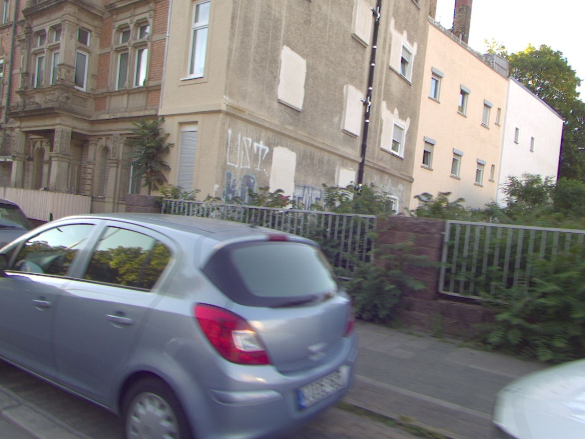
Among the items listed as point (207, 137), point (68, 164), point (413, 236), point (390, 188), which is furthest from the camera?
point (390, 188)

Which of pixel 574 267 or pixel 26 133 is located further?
pixel 26 133

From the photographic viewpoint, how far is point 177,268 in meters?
2.66

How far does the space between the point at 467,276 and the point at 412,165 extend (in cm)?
1803

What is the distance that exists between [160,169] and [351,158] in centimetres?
781

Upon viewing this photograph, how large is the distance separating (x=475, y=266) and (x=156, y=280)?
5.07 m

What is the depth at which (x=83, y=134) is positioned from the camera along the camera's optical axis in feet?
56.5

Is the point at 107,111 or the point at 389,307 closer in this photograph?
the point at 389,307

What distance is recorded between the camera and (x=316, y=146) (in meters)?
16.5

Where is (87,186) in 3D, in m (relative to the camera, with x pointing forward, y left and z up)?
(17.16, 7.46, 1.13)

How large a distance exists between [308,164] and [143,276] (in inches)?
544

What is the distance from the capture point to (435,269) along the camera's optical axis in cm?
654

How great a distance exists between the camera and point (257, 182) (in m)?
14.4

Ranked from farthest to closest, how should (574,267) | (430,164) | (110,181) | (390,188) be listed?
1. (430,164)
2. (390,188)
3. (110,181)
4. (574,267)

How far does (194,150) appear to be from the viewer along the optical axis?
45.6 ft

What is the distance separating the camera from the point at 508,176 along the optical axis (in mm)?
30739

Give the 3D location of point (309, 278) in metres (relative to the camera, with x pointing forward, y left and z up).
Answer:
(3.09, -0.12, -0.39)

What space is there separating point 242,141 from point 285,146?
2.02 m

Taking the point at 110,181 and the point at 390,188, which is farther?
the point at 390,188

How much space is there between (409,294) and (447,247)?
35.2 inches

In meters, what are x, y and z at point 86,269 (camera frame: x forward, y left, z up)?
(3.15, 1.39, -0.33)

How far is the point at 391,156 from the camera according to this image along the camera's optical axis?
70.4 feet

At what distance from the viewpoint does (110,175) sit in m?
16.3
